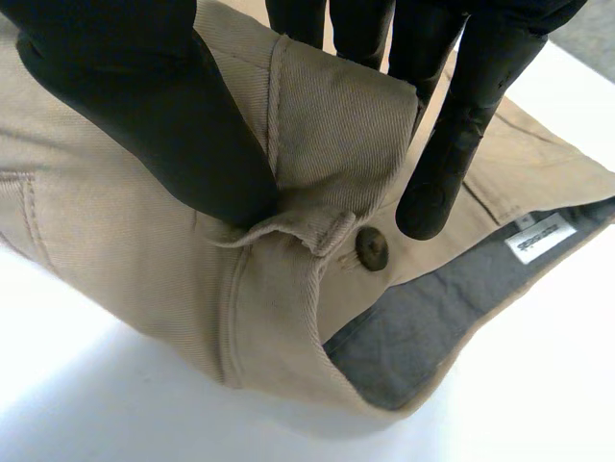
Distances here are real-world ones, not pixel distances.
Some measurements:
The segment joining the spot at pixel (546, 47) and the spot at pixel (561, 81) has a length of 123 mm.
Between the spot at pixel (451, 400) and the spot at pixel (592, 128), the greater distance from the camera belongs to the spot at pixel (592, 128).
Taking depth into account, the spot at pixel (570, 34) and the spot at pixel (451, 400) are 641 mm apart.
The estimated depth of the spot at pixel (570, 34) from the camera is 561 mm.
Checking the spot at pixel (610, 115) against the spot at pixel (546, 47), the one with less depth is the spot at pixel (610, 115).
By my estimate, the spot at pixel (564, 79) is 470 mm from the camera.
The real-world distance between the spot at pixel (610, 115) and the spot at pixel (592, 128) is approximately 78 mm.
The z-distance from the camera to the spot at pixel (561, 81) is 464 mm.
